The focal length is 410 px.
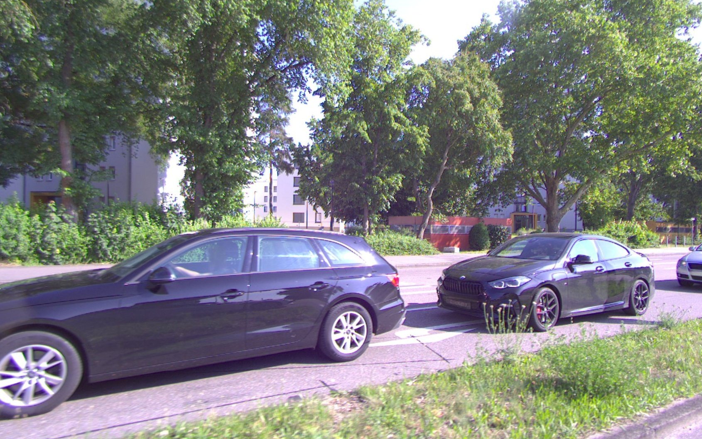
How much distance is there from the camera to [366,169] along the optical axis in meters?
21.0

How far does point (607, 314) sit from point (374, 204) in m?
14.7

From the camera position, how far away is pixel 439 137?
2429cm

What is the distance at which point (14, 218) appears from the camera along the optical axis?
13.4 meters

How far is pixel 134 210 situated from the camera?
636 inches

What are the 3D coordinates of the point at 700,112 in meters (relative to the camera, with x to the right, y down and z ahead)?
(23.35, -6.86, 27.51)

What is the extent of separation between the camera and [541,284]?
239 inches

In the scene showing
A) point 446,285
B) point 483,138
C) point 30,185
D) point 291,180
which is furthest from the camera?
point 291,180

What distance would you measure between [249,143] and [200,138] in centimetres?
272

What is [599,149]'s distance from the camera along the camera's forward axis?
29839 mm

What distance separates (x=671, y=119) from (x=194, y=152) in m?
30.2

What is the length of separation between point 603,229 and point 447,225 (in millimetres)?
13208

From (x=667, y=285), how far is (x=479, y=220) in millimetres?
15867

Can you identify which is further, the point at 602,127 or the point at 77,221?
the point at 602,127

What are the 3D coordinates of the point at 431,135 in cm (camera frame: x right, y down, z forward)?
(527, -529, 2674)

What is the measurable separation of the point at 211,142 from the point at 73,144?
491cm

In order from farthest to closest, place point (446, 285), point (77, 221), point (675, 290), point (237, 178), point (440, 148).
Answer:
1. point (440, 148)
2. point (237, 178)
3. point (77, 221)
4. point (675, 290)
5. point (446, 285)

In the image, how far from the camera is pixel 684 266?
36.5ft

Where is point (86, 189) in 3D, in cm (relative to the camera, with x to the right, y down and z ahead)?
(-983, -108, 1515)

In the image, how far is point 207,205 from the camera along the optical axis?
17.4 m

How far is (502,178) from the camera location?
3308 centimetres

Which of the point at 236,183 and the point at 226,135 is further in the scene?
the point at 236,183

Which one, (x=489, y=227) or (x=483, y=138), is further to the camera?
(x=489, y=227)
